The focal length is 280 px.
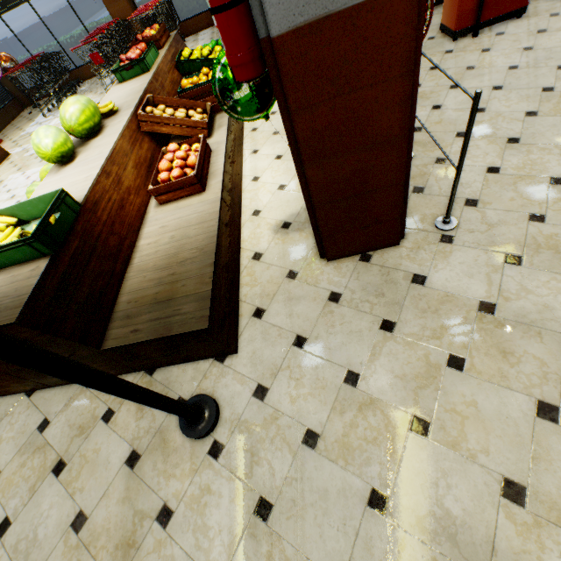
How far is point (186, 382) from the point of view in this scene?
214 centimetres

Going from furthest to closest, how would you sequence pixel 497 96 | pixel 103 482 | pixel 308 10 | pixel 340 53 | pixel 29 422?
pixel 497 96 → pixel 29 422 → pixel 103 482 → pixel 340 53 → pixel 308 10

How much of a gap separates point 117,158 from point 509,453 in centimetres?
368

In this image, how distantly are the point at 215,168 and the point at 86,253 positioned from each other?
1.46 metres

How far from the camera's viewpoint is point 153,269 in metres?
2.26

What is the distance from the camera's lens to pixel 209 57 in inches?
180

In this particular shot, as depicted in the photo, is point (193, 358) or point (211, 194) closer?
point (193, 358)

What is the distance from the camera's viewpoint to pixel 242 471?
170cm

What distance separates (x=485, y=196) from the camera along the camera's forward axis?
2314 millimetres

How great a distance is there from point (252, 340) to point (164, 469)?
100 cm

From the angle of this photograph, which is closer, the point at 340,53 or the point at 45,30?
the point at 340,53

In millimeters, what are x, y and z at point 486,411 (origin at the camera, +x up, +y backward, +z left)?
(-712, -1524, -1117)

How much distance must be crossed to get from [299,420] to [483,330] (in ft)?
4.21

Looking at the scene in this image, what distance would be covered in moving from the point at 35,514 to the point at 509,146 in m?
4.72

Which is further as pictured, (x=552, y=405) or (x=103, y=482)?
(x=103, y=482)

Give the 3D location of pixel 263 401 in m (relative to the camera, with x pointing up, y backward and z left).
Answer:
(-0.82, -1.89, 0.12)

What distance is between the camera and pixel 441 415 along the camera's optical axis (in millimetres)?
1572

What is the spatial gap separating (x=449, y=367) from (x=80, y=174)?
330cm

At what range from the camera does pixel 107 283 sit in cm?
217

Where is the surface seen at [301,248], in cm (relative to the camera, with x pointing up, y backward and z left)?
(29, -257, -19)

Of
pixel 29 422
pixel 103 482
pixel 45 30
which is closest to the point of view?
pixel 103 482

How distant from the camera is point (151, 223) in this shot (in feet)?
8.73

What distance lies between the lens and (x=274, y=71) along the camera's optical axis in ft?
4.34
